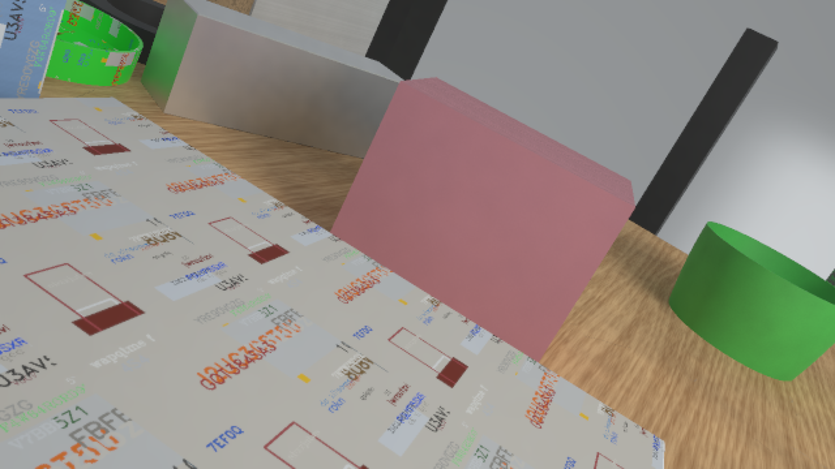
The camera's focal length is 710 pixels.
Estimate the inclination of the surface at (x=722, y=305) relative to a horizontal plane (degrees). 82
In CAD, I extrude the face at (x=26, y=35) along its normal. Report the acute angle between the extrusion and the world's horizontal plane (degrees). 0
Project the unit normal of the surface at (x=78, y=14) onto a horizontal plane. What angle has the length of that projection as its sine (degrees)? 87
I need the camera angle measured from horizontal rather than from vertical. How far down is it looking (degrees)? 19
